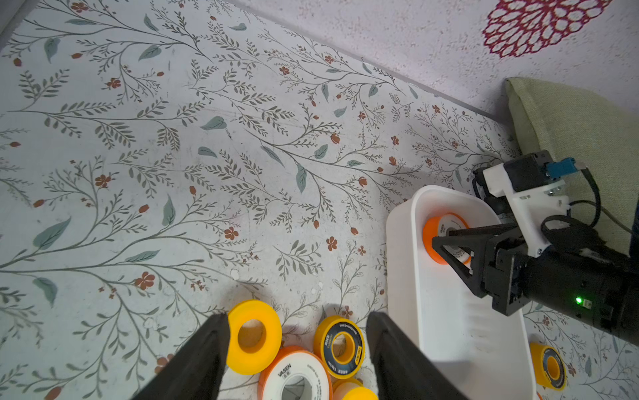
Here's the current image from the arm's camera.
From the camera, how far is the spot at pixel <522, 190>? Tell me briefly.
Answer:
Maybe 224 mm.
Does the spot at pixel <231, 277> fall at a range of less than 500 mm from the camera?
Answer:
Yes
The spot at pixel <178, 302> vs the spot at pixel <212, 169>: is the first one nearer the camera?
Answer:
Yes
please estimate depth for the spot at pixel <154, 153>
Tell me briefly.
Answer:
About 252 mm from the camera.
